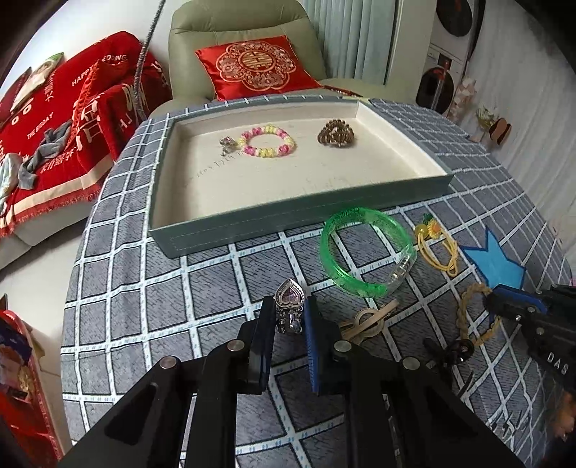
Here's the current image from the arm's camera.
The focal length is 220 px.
<question>Estimate how far from the lens the checked tablecloth at [144, 287] is. (in centimeters)</question>
<answer>14.1 centimeters</answer>
<question>Does pixel [300, 187] fall at a range of less than 11 centimeters from the camera?</question>
<answer>no</answer>
<question>Judge whether pixel [325, 78] lies more than 60 centimeters away from the camera.</question>
<answer>yes</answer>
<question>Say the depth of pixel [261, 391]. (in centimeters)</question>
<answer>6.4 centimeters</answer>
<question>Distance from the checked tablecloth at [144, 287] to the grey-green tray at [298, 219] in centimeters?</question>
<answer>13.1 centimeters</answer>
<question>I want to know how far the grey-green tray at [298, 219] is from the camera. (in centimeters)</question>
<answer>16.5 centimeters</answer>
<question>Where along the depth axis is pixel [229, 353], counting from the camera in centimeters?</question>
<answer>7.2 centimeters</answer>
